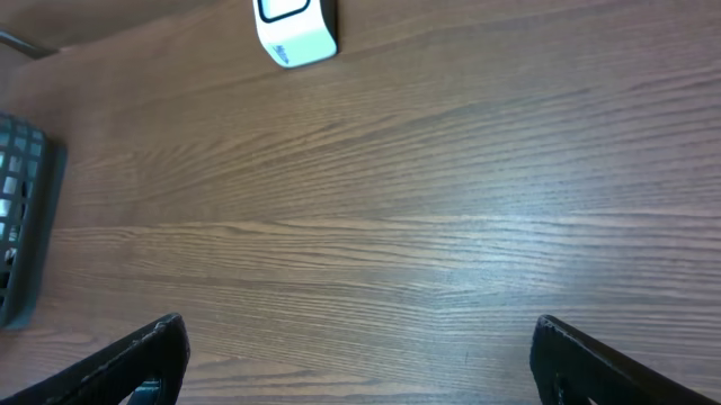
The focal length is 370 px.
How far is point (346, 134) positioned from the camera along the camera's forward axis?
1.442 ft

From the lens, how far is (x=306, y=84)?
0.481m

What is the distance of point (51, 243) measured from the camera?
2.043 feet

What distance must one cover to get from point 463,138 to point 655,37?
190 millimetres

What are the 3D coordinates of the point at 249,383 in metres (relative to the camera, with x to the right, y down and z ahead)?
(-0.123, 0.208, 0.414)

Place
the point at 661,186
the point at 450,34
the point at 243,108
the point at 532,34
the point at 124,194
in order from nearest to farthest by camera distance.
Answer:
the point at 661,186
the point at 532,34
the point at 450,34
the point at 243,108
the point at 124,194

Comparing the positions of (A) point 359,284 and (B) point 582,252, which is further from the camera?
(A) point 359,284

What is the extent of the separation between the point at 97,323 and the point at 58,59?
0.588m

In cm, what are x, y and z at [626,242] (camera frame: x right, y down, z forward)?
(22.8, 3.5, 30.6)

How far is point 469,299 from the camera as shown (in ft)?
1.128

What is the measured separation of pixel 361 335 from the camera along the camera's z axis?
37.7cm

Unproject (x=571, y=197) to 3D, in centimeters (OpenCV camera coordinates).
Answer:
(19.5, -0.3, 33.0)

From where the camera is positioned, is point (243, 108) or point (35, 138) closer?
point (243, 108)

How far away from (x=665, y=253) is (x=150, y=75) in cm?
73.4

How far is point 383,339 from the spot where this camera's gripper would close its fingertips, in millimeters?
292

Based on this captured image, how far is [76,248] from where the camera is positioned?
59.4 cm

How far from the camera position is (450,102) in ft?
1.302

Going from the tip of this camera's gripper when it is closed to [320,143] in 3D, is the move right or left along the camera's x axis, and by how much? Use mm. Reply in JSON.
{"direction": "left", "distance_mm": 45}

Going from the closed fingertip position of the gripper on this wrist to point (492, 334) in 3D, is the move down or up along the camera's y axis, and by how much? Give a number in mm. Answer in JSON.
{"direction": "down", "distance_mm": 86}

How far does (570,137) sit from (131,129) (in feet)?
2.102

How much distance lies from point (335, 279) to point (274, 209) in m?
0.122

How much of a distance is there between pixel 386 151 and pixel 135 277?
406mm

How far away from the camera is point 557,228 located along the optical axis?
12.95 inches

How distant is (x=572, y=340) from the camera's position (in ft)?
0.253

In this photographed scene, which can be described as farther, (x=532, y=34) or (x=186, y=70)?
(x=186, y=70)

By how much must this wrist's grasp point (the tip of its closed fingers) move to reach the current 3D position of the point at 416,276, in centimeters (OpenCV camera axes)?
(6.0, 4.1, 27.3)

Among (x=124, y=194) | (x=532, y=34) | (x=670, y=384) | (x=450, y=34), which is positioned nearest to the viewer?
(x=670, y=384)
